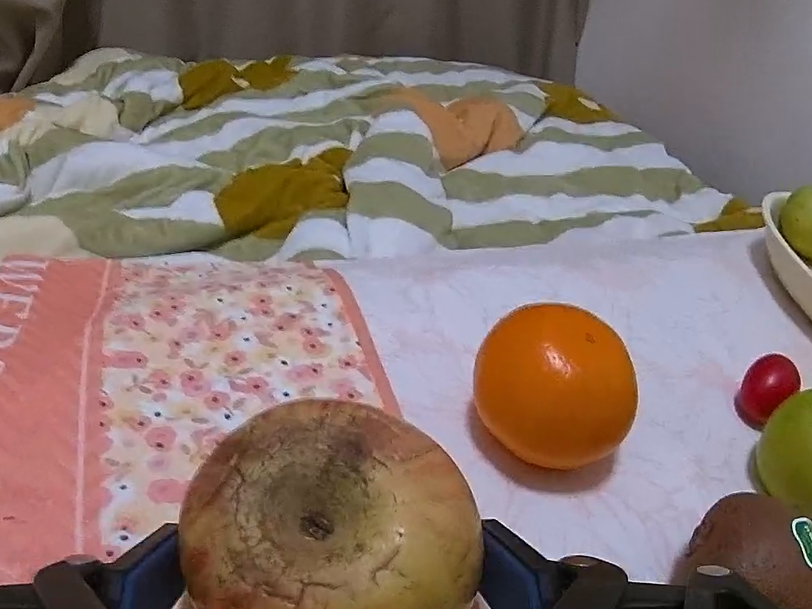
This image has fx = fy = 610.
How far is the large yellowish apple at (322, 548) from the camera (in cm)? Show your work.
Physical span ~ 6.4 cm
Endpoints: (180, 555), (481, 541)
Span in pixels = sqrt((481 - 180)**2 + (555 - 541)**2) = 301 px
Depth = focal length * physical span / span in pixels = 610 * 6.4 / 301 = 13.0 cm
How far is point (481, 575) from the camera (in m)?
0.13
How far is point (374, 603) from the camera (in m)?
0.11
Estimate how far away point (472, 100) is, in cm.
89.3
